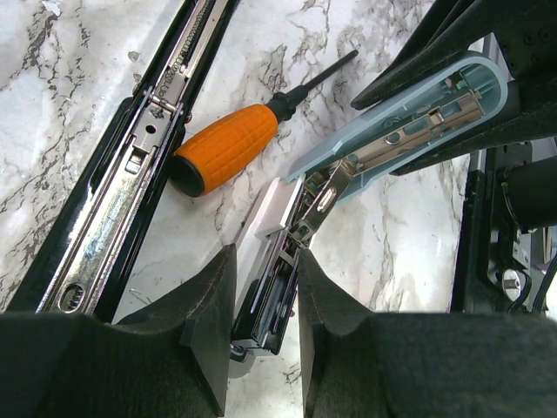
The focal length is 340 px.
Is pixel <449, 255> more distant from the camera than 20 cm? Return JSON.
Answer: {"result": true}
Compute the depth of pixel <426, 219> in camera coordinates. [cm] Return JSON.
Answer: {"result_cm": 27.1}
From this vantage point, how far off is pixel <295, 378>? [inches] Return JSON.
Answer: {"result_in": 7.2}
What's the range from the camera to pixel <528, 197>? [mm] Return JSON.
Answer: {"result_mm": 301}
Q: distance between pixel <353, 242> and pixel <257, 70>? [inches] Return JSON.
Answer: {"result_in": 5.0}
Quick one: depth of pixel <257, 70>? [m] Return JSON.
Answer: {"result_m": 0.212}
